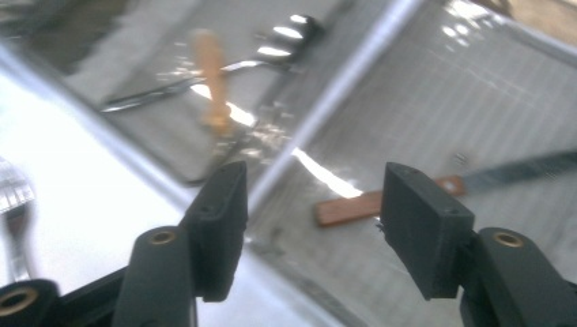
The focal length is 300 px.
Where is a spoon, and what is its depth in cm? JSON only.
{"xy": [279, 51], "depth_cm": 22.9}
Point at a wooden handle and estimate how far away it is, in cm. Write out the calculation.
Position in the image: (207, 49)
Edges: (206, 31), (219, 135)
Apparent size = √((219 - 206)² + (135 - 31)²) = 105 px
Actual size ≈ 8.6 cm
Depth = focal length · actual size / apparent size = 300 · 8.6 / 105 = 24.6 cm
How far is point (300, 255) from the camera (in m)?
0.199
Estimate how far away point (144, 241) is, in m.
0.066
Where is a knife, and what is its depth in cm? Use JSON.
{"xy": [338, 211], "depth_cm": 19.4}
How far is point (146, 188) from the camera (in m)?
0.224
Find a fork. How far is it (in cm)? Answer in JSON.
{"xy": [17, 194], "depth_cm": 23.2}
